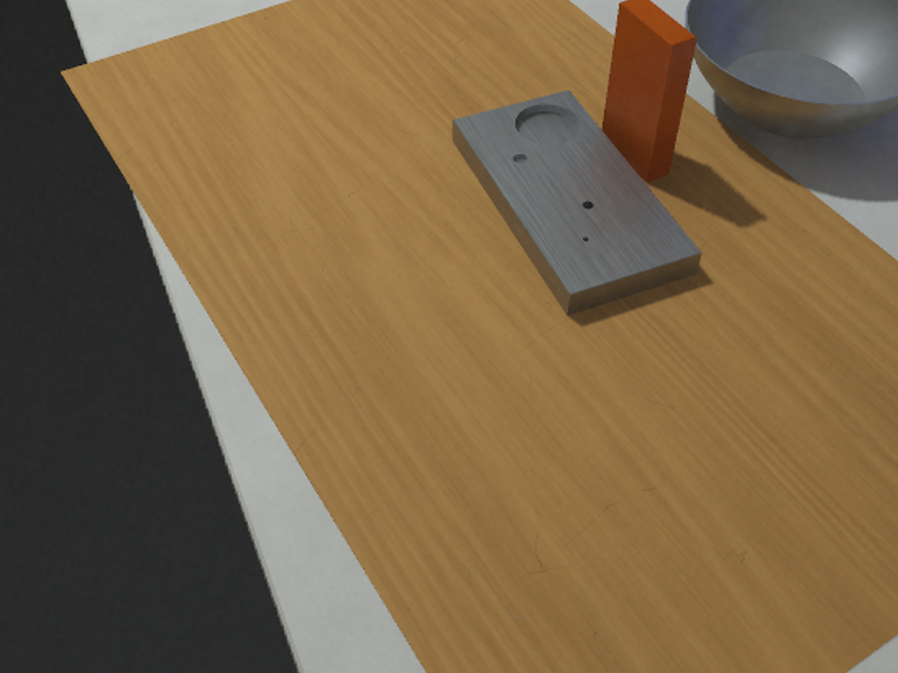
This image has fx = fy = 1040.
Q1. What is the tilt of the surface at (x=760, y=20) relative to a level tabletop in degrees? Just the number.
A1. 51

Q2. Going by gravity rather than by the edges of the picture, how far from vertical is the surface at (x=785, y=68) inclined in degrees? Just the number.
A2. 90

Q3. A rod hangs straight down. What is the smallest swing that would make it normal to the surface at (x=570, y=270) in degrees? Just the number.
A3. 0

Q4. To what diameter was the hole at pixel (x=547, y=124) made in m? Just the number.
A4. 0.049

